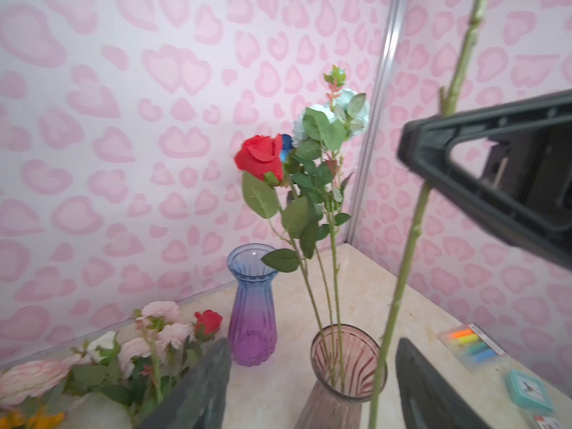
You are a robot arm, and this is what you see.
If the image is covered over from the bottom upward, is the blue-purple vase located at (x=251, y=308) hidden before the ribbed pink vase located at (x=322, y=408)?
no
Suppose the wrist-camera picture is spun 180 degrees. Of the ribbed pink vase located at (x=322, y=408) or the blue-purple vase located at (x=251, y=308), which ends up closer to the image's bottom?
the blue-purple vase
